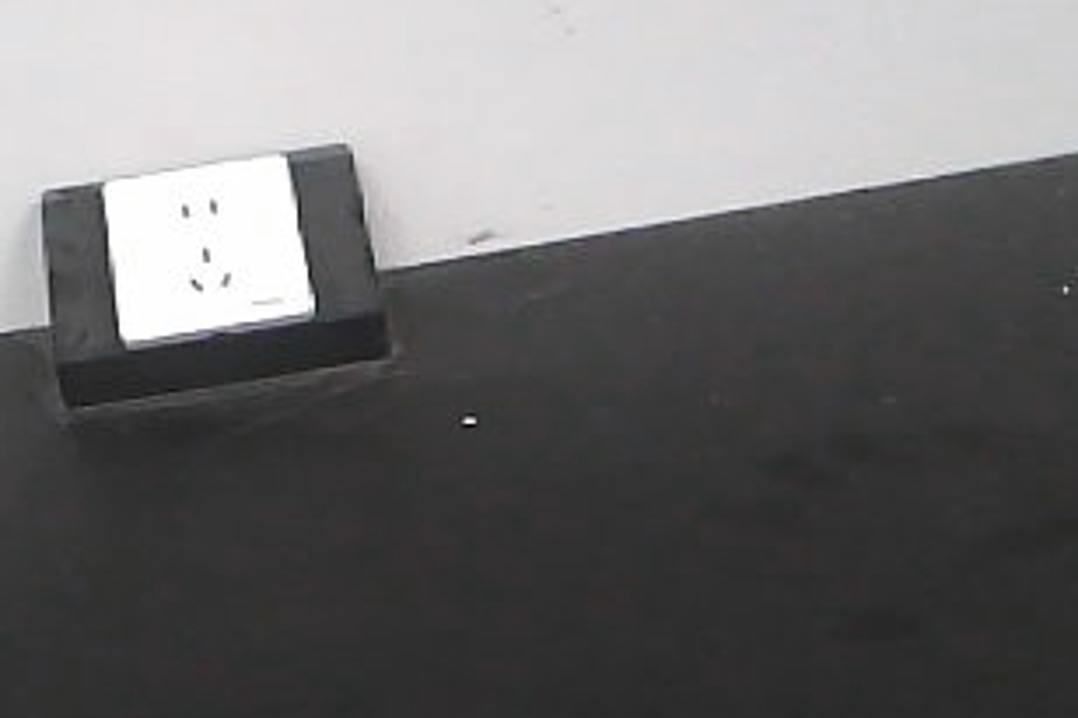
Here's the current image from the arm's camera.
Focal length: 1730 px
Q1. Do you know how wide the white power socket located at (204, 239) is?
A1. About 8.2 cm, judging by the image.

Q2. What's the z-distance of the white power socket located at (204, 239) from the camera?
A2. Roughly 76.3 cm from the viewpoint.

